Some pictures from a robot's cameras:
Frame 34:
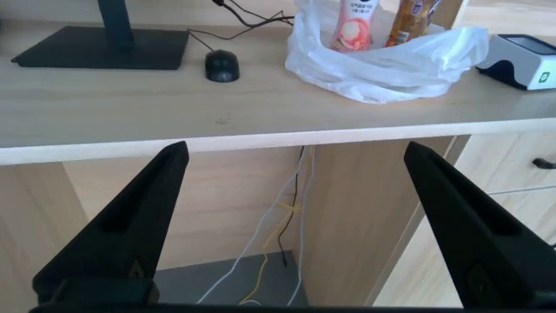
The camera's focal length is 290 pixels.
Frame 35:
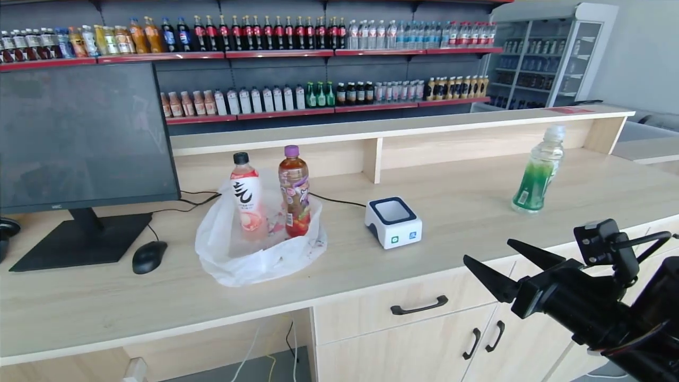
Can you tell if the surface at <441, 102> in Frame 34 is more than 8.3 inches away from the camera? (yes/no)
yes

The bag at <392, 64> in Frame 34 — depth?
13.9 inches

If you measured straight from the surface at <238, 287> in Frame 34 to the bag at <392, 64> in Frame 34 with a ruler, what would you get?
39.3 inches

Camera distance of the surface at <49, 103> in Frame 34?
12.6 inches

